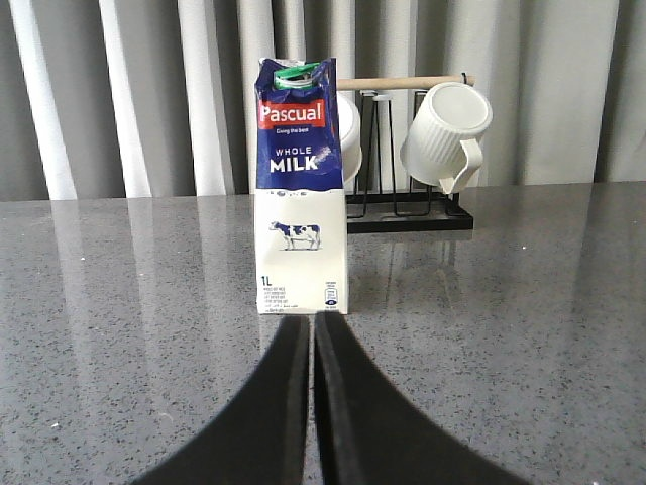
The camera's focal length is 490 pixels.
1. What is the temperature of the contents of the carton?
The temperature of the contents cannot be determined from the photo.
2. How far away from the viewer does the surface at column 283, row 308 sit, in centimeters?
40.5
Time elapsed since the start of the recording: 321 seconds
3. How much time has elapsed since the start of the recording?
321 seconds
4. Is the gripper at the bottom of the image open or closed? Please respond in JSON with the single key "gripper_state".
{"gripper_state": "closed"}
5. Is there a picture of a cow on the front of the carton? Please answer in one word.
Yes
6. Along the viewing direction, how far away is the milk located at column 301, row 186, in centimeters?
36.9
